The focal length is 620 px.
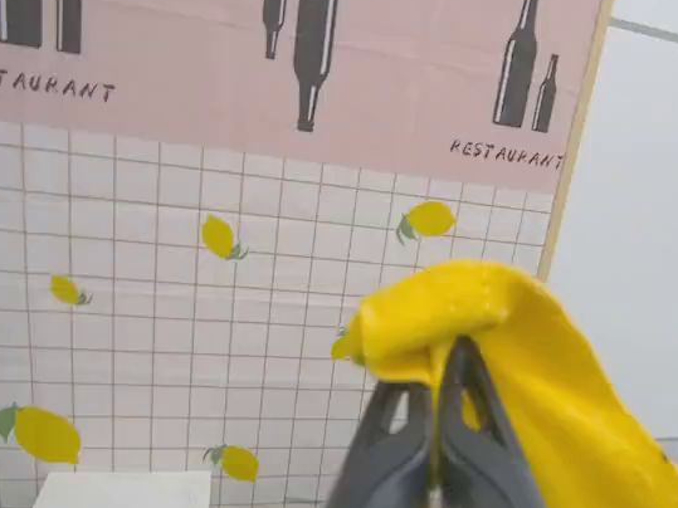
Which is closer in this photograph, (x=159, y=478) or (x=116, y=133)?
(x=116, y=133)

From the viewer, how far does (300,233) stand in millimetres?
855

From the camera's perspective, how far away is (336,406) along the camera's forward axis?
0.935 m

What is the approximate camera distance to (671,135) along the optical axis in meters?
1.091

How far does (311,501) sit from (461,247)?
1.560ft

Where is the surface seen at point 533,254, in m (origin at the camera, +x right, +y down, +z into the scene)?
(0.291, -0.001, 0.911)

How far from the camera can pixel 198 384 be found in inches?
35.02

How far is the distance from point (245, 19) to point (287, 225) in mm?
254

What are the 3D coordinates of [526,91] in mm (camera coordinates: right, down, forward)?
(258, -226, 856)

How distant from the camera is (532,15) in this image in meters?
0.832

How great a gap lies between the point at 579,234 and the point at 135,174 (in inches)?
29.85

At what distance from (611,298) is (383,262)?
0.558 m

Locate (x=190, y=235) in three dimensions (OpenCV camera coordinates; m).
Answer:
(-0.192, -0.023, 0.832)

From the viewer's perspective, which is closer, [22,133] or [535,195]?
[22,133]

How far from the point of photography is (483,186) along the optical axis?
0.880 m

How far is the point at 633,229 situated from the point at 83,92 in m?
0.935

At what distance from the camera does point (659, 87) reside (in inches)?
41.85

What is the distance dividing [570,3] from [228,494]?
867 mm

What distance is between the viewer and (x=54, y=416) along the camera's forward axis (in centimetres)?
86.8

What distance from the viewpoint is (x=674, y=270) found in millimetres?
1174
